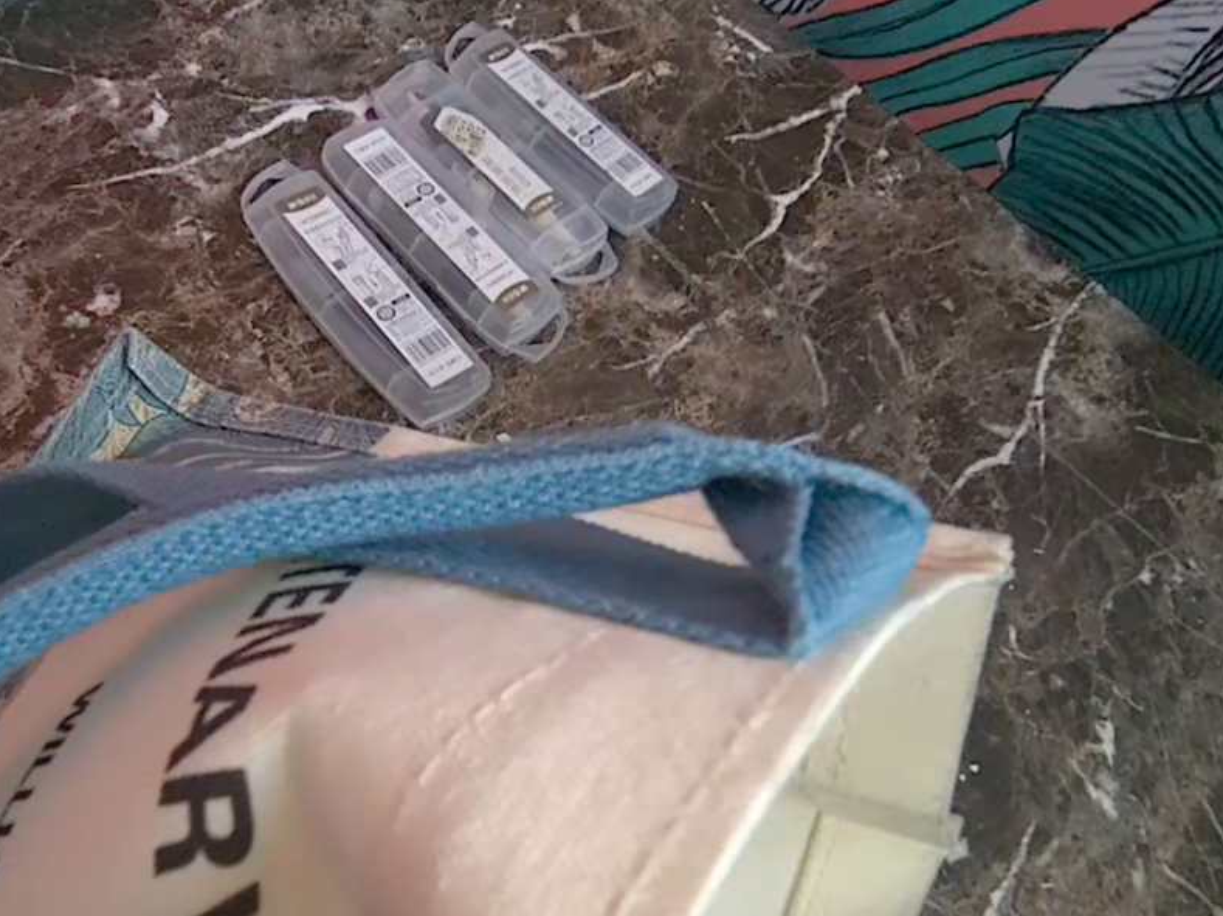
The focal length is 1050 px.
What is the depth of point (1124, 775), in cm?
45.4
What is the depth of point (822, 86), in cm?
64.1
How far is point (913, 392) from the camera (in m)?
0.534
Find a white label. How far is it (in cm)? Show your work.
Location: (580, 123)
Edge pixels: (503, 54), (653, 189)
Size in the image = √((653 - 503)² + (189 - 54)²) = 202 px
Actual size ≈ 10.7 cm
Depth = focal length · actual size / size in the image = 1050 · 10.7 / 202 = 55.6 cm
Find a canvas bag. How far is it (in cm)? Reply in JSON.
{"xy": [281, 769], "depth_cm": 11.5}
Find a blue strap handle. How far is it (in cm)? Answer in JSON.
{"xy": [828, 530], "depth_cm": 11.4}
